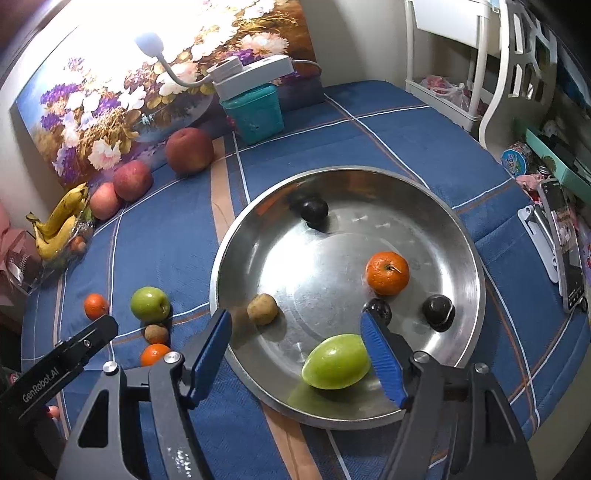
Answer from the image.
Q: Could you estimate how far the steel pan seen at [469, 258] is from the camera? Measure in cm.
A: 15 centimeters
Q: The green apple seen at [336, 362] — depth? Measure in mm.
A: 135 millimeters
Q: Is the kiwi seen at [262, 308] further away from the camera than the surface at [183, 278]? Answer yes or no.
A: No
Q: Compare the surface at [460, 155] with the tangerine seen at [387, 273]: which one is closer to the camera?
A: The tangerine seen at [387, 273]
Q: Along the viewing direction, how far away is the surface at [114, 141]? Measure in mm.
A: 285 millimeters
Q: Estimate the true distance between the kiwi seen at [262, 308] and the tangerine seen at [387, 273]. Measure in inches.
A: 4 inches
